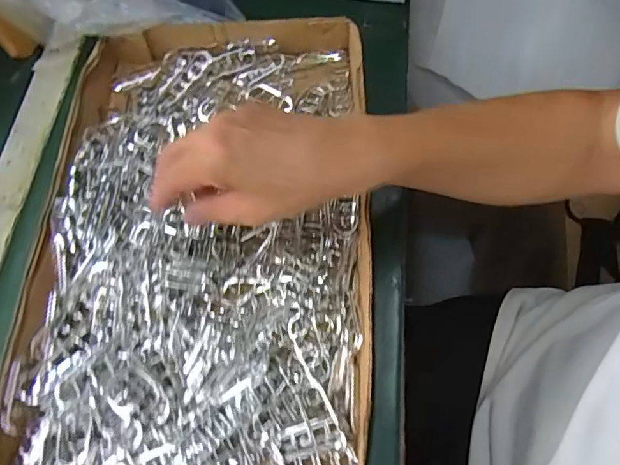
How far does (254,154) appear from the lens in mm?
301

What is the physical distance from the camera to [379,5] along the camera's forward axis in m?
0.534

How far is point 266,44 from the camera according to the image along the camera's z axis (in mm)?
489

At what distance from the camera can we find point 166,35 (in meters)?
0.483

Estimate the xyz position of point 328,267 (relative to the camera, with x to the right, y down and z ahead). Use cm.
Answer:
(1.5, 2.9, 38.3)

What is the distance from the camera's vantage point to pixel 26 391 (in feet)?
1.141

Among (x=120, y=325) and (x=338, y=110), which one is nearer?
(x=120, y=325)

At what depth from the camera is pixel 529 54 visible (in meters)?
0.989

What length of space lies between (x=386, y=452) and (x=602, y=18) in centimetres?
97.3

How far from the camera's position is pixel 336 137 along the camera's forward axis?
1.038ft

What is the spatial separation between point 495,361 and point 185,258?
31.9cm

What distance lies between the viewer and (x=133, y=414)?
33.6 centimetres

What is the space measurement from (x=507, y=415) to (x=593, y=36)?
0.857 metres

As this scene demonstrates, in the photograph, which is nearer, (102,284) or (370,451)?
(370,451)

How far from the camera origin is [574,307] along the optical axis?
1.507 feet

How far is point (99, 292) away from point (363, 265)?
0.687ft

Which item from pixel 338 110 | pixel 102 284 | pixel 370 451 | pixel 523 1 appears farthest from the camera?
pixel 523 1

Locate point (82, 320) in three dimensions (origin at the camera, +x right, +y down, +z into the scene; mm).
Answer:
(-175, 69, 377)

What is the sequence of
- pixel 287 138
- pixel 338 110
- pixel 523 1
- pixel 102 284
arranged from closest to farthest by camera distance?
1. pixel 287 138
2. pixel 102 284
3. pixel 338 110
4. pixel 523 1

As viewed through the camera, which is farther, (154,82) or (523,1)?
(523,1)

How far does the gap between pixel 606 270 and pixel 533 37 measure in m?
0.580

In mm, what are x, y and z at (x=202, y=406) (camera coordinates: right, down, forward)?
(-77, 125, 341)

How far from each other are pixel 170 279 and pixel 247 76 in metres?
0.218
